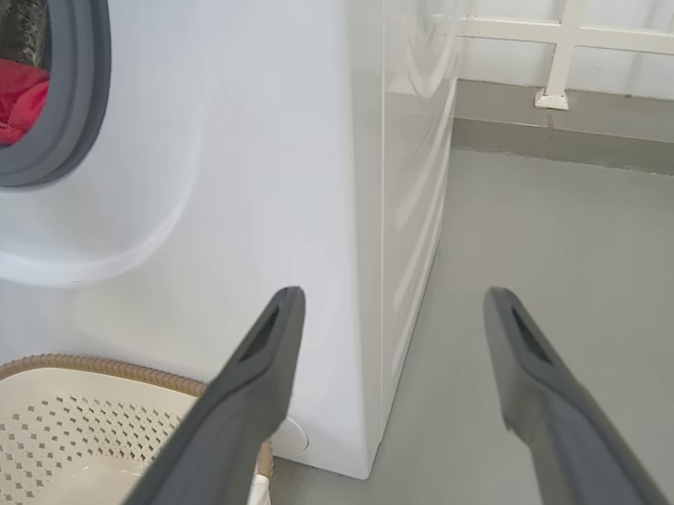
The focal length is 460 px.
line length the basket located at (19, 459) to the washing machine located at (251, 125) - 42.9 centimeters
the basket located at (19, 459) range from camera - 44.5 centimeters
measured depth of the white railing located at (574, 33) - 92.7 centimeters
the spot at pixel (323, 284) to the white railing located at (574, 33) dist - 96.6 centimeters
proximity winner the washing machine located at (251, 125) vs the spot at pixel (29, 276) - The washing machine located at (251, 125)
